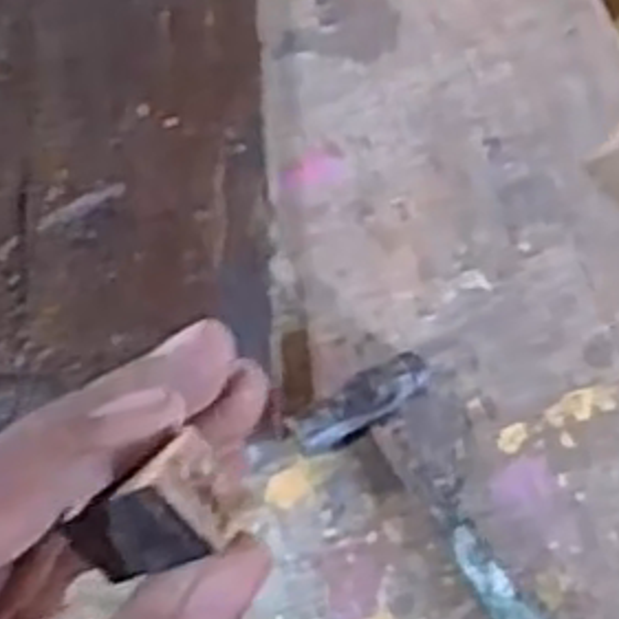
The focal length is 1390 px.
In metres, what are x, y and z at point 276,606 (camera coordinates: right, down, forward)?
(-0.016, 0.145, 0.683)

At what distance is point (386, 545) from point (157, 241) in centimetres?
19.5

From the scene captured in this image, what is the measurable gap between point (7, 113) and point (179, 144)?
0.094 meters

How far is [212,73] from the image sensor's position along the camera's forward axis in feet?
2.522

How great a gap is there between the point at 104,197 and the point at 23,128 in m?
0.061

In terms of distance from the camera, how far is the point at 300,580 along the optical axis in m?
0.690

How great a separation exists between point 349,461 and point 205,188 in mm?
164

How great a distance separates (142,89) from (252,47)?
0.068 metres

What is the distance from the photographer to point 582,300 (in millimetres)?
741

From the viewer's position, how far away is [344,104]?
770mm

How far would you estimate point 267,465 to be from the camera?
708mm

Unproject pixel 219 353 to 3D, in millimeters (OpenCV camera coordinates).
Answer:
(-17, 8, 269)

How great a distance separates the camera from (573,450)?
714mm

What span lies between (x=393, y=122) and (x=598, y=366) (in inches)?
6.90

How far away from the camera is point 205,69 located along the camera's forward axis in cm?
76.9

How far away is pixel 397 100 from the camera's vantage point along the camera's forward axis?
77.3 centimetres

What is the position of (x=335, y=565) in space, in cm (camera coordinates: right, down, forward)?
(1.3, 12.7, 69.3)

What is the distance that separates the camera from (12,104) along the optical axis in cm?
75.2
